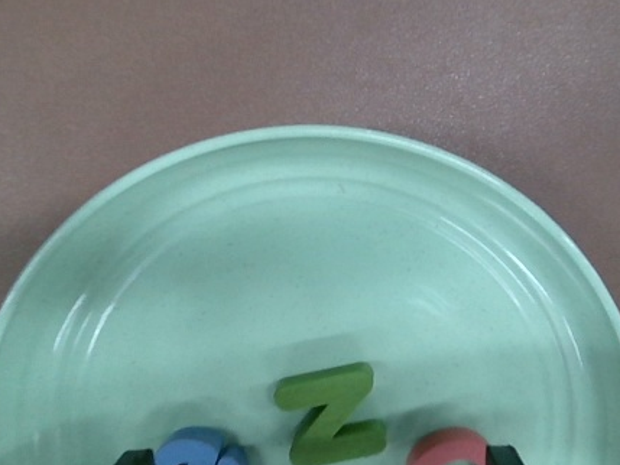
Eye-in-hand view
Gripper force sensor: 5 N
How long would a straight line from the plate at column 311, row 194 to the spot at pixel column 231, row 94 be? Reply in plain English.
The estimated distance from the spot at pixel column 231, row 94 to the plate at column 311, row 194 is 39mm.
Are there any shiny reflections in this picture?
Yes, bright streaks of light reflect off the left and right sides of the plate.
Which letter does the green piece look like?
It looks like a letter Z, or an N seen sideways.
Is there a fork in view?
No, there is no fork in view.
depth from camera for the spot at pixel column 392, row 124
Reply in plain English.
The spot at pixel column 392, row 124 appears at a camera distance of 174mm.
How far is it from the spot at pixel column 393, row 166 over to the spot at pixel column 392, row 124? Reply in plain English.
Between the spot at pixel column 393, row 166 and the spot at pixel column 392, row 124, the distance is 21mm.
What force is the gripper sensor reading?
The gripper force sensor reads 5 N.
